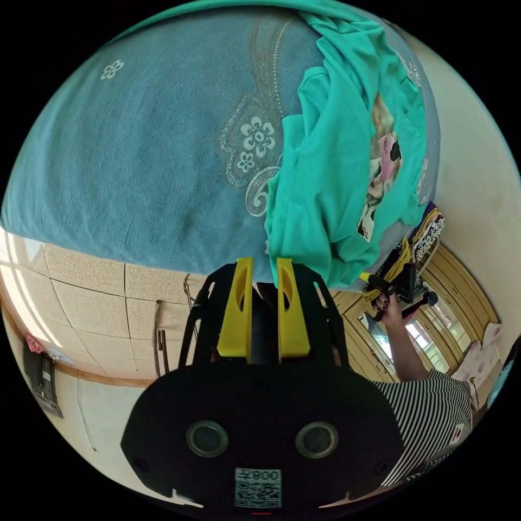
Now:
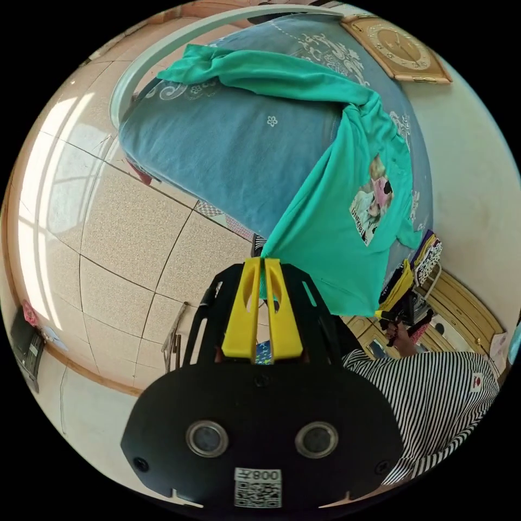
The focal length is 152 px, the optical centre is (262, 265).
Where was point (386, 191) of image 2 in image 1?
[393, 157]
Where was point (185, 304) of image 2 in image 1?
[158, 302]
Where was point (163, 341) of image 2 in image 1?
[150, 337]
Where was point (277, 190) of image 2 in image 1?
[144, 197]
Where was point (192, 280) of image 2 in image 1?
[157, 279]
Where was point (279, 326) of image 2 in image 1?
moved
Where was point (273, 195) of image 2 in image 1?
[139, 211]
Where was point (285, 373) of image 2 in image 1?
on the gripper
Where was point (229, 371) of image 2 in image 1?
on the gripper
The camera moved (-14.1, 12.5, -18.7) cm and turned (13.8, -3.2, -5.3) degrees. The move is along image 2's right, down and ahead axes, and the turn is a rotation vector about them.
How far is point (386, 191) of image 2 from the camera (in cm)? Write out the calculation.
In image 1: (393, 157)
Lens distortion: too large to triangulate
Depth ≈ 46.4 cm
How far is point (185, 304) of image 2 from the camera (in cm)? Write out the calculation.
In image 1: (158, 302)
Lens distortion: too large to triangulate
Depth ≈ 112.9 cm
